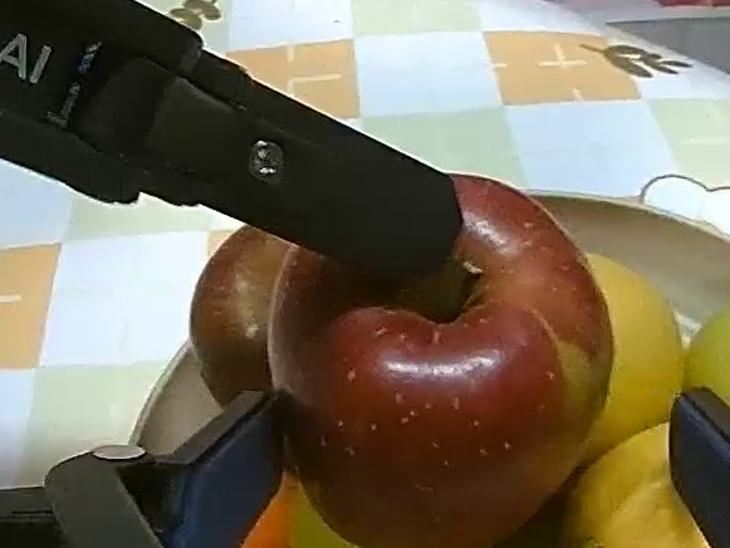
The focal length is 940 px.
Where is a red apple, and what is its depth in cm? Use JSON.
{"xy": [432, 422], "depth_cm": 11.7}
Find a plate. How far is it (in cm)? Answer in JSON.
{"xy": [697, 264], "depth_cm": 26.7}
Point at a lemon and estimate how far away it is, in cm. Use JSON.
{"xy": [648, 355], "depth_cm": 20.3}
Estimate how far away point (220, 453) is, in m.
0.106
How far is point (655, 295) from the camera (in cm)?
21.7
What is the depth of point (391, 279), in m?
0.124
